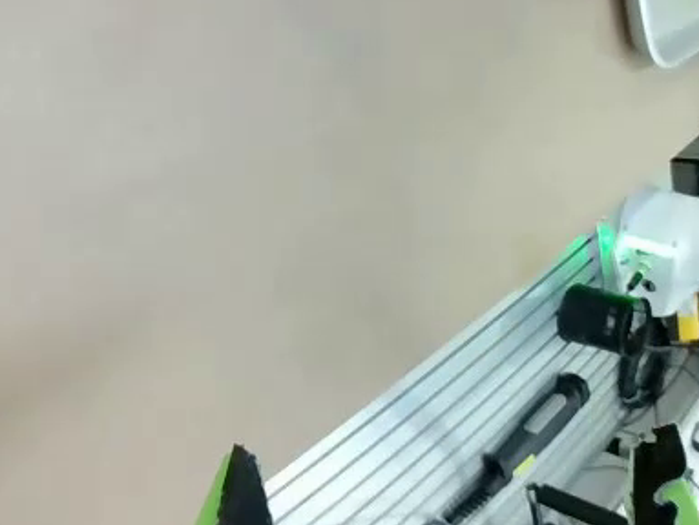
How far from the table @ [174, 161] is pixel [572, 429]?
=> Approximately 75.3 cm.
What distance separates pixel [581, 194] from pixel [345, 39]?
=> Approximately 29.4 cm.
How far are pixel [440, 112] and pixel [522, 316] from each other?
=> Approximately 41.6 cm.
